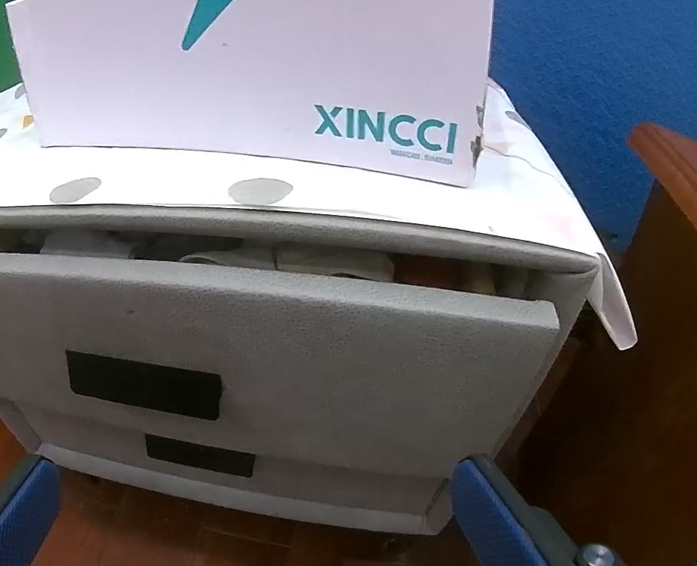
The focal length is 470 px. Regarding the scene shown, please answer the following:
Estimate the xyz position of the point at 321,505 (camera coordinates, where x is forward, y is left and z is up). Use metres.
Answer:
(0.471, 0.023, -0.244)

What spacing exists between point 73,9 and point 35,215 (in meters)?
0.15

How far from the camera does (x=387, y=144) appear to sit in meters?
0.26

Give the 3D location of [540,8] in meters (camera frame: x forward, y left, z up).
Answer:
(0.486, -0.264, 0.350)

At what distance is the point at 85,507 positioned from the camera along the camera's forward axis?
21.52 inches

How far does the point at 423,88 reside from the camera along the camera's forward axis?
24.0 cm

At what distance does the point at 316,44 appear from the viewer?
235mm

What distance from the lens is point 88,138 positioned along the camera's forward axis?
0.30 m

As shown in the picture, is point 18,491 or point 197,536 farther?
point 197,536

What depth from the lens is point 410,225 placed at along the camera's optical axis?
0.24 metres

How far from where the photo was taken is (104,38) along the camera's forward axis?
0.810 ft

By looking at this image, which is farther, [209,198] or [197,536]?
[197,536]

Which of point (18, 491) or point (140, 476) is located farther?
point (140, 476)

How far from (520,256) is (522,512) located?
0.599ft

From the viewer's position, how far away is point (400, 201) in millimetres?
255

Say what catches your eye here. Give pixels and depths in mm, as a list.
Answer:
- white box (258, 66): 248 mm
- cabinet (235, 355): 267 mm
- underwear (227, 256): 268 mm

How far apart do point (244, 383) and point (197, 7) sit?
0.24m

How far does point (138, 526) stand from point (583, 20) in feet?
3.04
